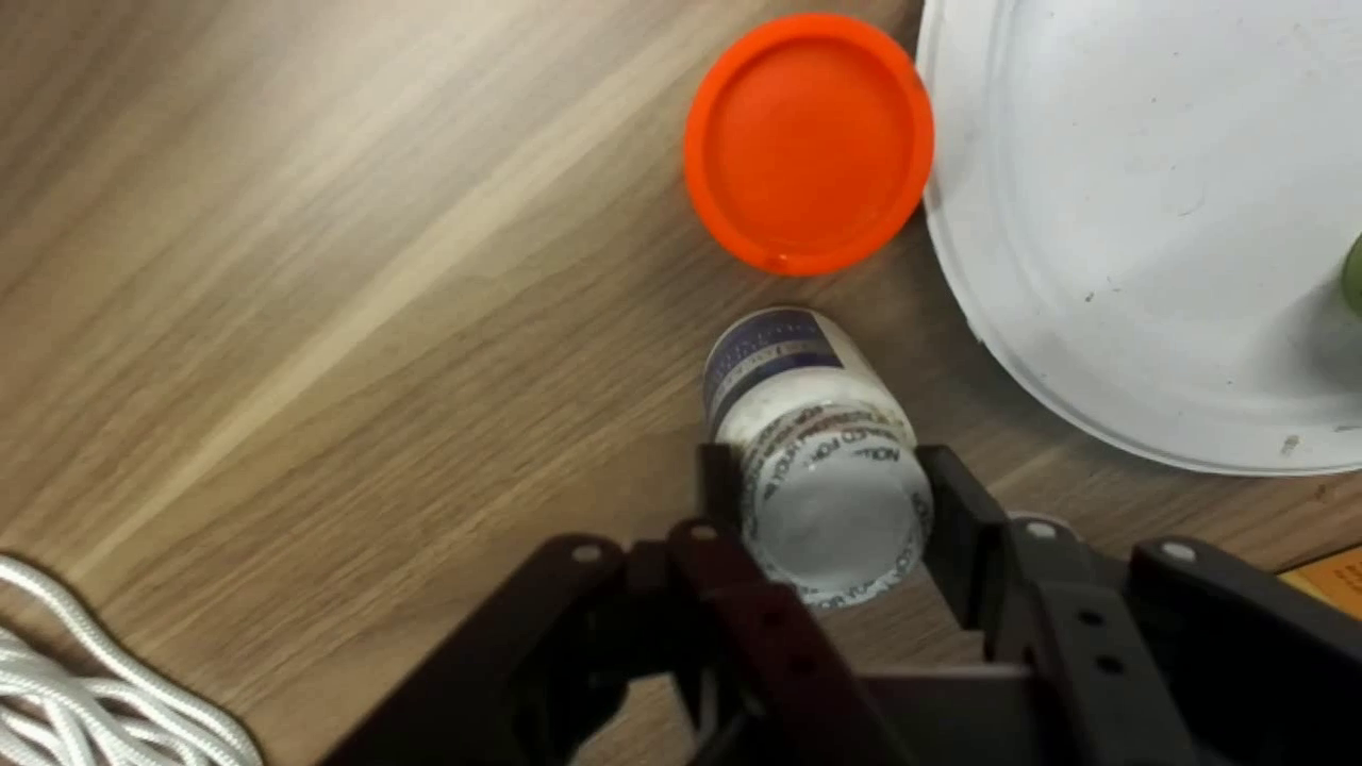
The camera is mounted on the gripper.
breadth of the white bottle	37 millimetres.
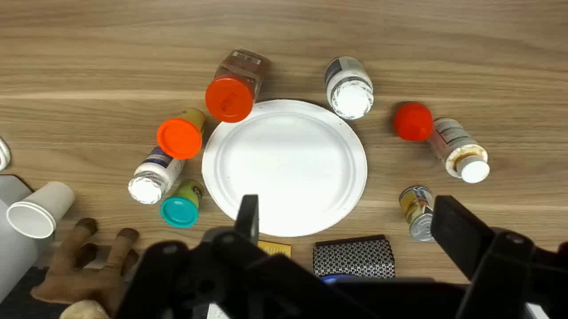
breadth of the orange-lidded tub located at (180, 135)	51 millimetres.
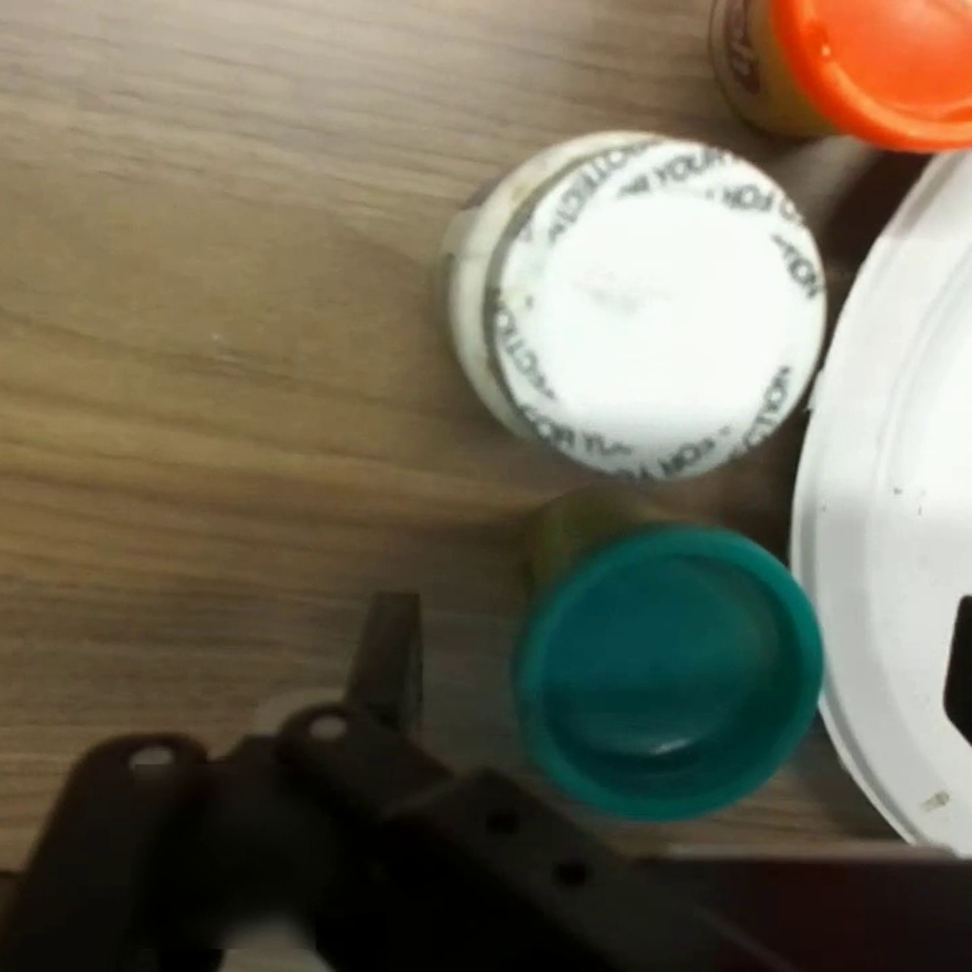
breadth of the teal-lidded jar	51 millimetres.
